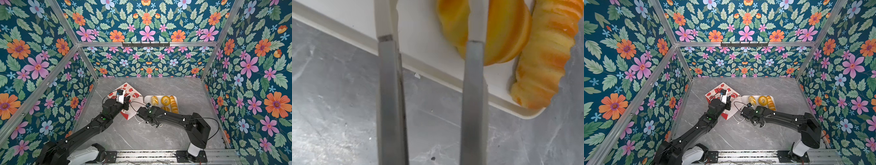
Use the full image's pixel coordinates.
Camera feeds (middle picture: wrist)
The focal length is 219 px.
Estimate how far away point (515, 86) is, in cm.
22.8
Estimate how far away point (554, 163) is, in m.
0.287
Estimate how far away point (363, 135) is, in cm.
17.6
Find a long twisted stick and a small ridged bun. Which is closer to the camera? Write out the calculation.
Long twisted stick: at (548, 41), depth: about 21.6 cm
Small ridged bun: at (500, 24), depth: about 16.2 cm
Comparison: 16.2 < 21.6
Answer: small ridged bun
